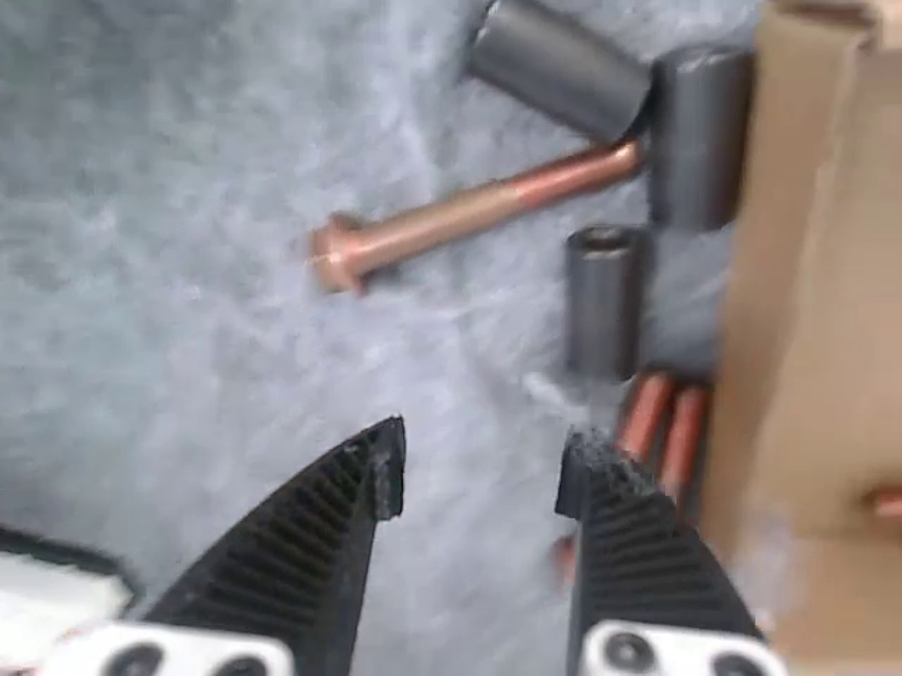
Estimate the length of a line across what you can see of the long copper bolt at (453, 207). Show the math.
True size ≈ 7.5 cm
Opposite edges: (313, 266), (598, 147)
Size in the image = √((598 - 313)² + (266 - 147)²) = 309 px
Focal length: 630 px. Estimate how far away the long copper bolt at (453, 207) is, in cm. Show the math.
Distance = focal length × true size / size in the image = 630 × 7.5 / 309 = 15.3 cm
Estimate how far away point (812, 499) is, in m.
0.191
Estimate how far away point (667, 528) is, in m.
0.099
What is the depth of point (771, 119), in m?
0.134
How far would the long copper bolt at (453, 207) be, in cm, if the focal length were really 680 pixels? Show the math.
Distance = focal length × true size / size in the image = 680 × 7.5 / 309 = 16.5 cm
